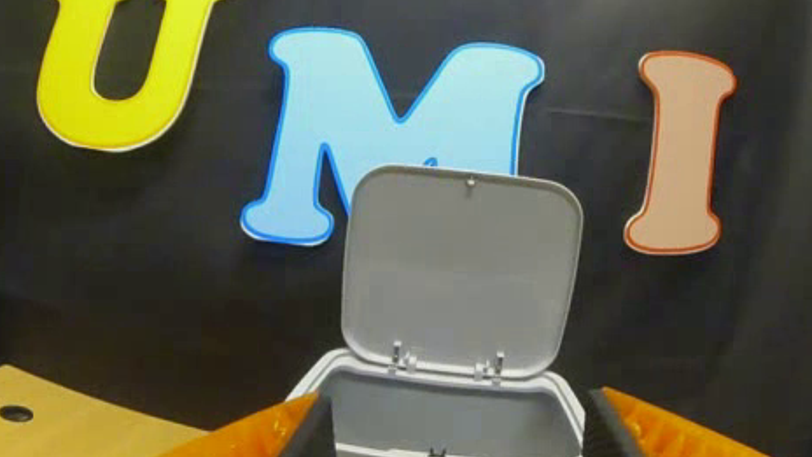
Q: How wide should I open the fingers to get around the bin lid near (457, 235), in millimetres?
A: The bin lid near (457, 235): about 187 millimetres.
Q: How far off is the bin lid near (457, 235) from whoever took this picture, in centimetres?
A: It's 43.7 centimetres away.
